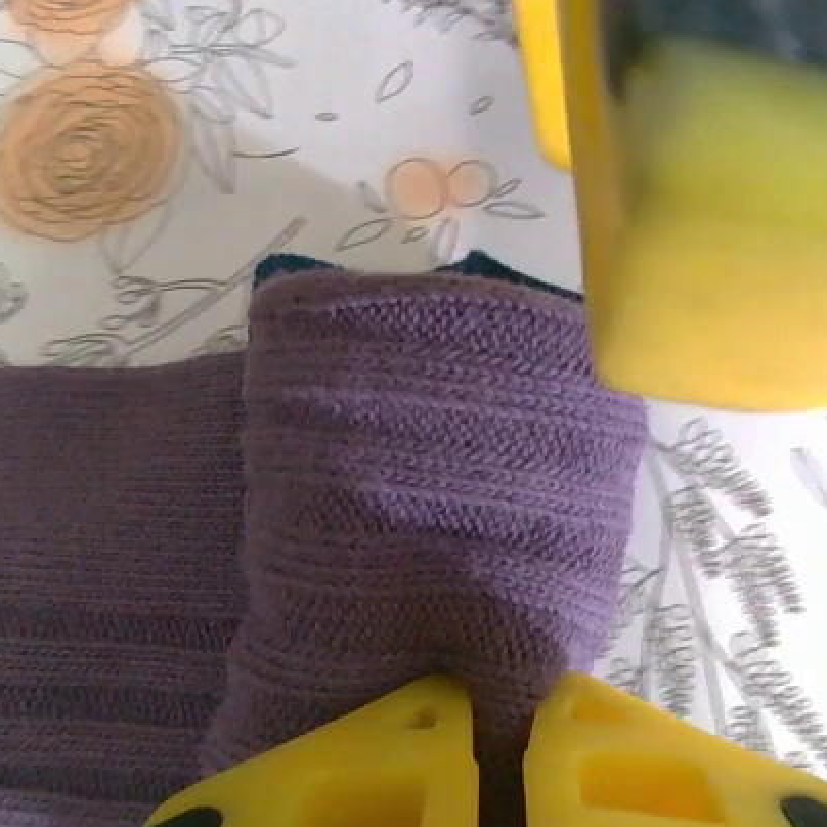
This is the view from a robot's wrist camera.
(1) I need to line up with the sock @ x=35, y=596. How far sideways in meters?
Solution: left by 0.067
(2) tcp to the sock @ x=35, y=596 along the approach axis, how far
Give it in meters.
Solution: 0.023
